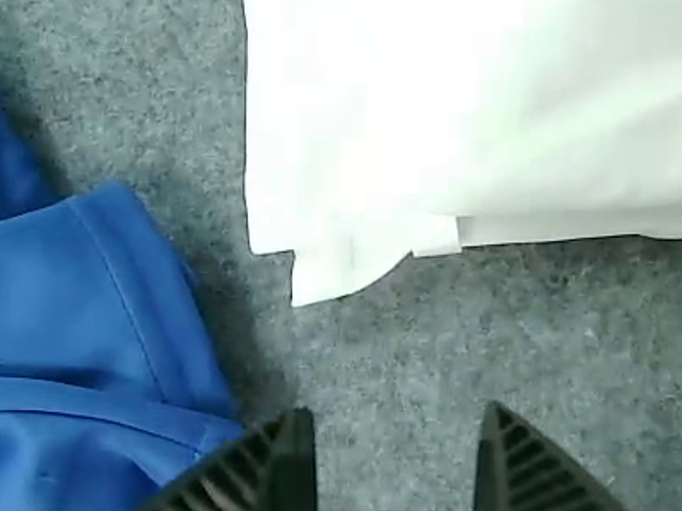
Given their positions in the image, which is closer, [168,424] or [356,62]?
[168,424]

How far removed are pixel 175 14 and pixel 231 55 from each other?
0.071ft

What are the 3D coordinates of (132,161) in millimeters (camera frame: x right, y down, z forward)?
(-65, -29, 245)

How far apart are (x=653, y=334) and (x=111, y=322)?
0.150m

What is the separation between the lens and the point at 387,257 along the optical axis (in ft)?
0.701

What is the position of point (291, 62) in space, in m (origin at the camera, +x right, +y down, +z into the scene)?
(-0.015, -0.058, 0.236)

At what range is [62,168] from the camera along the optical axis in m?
0.249

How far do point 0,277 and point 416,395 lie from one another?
0.390 feet

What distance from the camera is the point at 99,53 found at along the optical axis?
0.247 m

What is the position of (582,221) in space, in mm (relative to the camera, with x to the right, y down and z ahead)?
(64, -9, 204)

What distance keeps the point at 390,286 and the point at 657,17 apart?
0.329ft

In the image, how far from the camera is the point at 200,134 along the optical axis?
24.1 cm

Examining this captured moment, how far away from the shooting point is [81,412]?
7.79 inches

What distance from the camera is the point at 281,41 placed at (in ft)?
0.774

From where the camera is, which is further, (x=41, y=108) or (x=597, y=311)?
(x=41, y=108)

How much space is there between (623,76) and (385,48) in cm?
6.5

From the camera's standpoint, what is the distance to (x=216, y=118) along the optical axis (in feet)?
0.787

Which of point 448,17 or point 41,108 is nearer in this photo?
point 448,17

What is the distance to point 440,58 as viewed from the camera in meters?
0.212

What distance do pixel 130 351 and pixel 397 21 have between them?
0.386 feet

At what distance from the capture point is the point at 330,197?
21.9 cm
